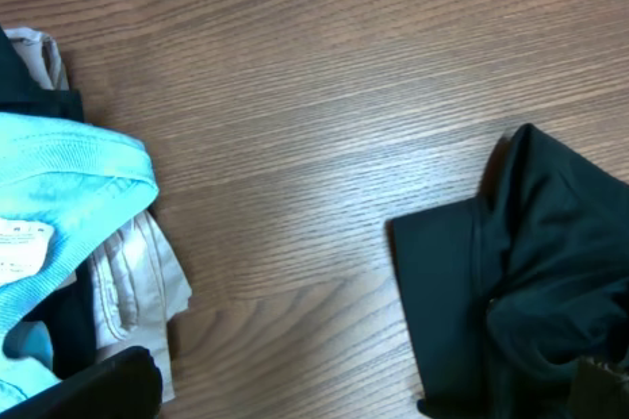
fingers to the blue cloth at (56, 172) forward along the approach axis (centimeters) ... 13.1
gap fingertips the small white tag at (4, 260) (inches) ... 7.1
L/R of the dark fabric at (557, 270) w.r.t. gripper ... right
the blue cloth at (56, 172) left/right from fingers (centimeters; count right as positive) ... -15.2
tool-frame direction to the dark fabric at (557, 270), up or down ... down
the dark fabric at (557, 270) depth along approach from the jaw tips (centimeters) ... 21.4
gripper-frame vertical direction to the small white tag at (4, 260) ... down
